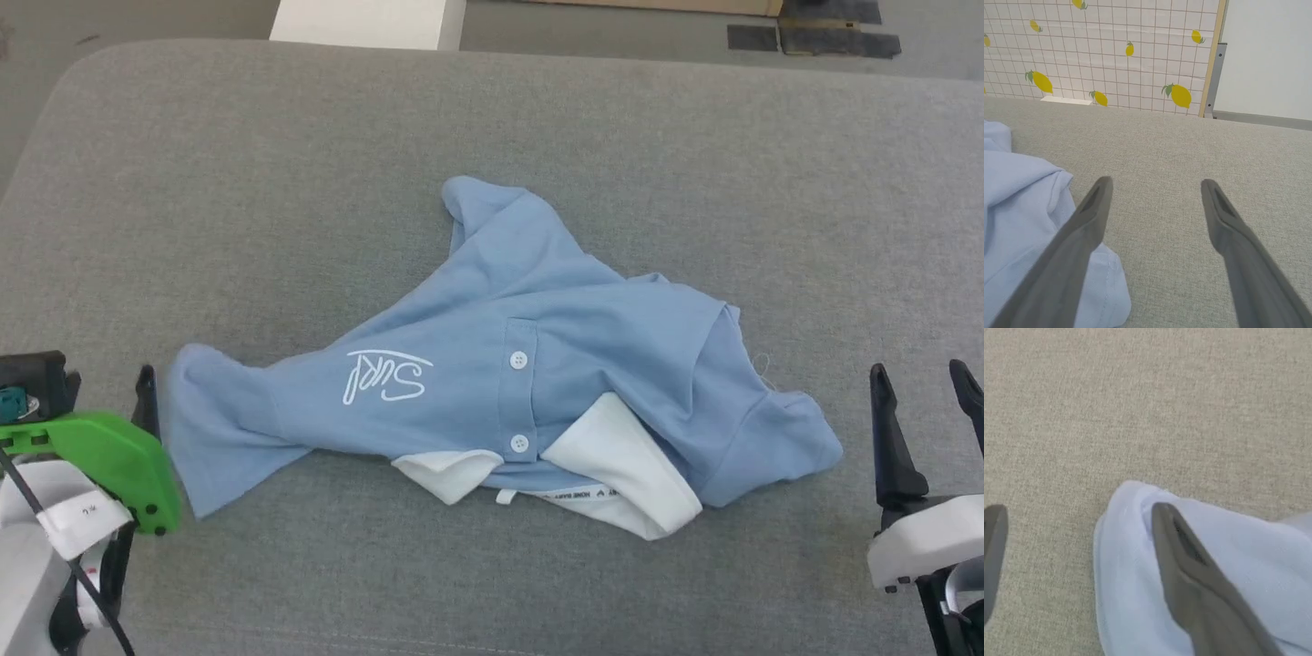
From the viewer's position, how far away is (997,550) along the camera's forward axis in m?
0.086

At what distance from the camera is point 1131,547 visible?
0.172 meters

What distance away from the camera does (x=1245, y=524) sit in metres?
0.164

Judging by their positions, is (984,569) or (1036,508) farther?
(1036,508)

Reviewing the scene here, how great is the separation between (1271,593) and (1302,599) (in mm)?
10

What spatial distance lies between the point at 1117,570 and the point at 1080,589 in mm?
26

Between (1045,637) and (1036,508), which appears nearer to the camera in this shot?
(1045,637)

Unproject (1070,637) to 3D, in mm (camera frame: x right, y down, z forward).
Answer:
(-37, 70, 176)

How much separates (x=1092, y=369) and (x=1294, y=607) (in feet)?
0.598

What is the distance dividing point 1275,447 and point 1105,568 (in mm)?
117

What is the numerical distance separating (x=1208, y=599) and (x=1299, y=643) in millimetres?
101

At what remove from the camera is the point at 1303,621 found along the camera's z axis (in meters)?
0.155

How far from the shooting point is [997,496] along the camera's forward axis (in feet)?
0.673

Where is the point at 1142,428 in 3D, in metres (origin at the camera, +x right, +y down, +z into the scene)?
(-0.004, -0.038, 0.227)

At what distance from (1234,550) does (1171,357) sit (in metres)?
0.147

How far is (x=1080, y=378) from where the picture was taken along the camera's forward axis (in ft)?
0.811

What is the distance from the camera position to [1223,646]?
71 millimetres

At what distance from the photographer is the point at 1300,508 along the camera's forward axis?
8.16 inches

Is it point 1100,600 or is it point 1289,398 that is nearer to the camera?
point 1100,600

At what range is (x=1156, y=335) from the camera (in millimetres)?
266

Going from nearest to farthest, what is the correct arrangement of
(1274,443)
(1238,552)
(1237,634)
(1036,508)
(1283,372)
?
(1237,634) → (1238,552) → (1036,508) → (1274,443) → (1283,372)

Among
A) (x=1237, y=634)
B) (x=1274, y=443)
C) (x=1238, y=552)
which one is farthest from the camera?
(x=1274, y=443)

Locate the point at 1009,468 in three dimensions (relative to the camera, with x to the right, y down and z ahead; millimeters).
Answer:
(-82, -15, 214)
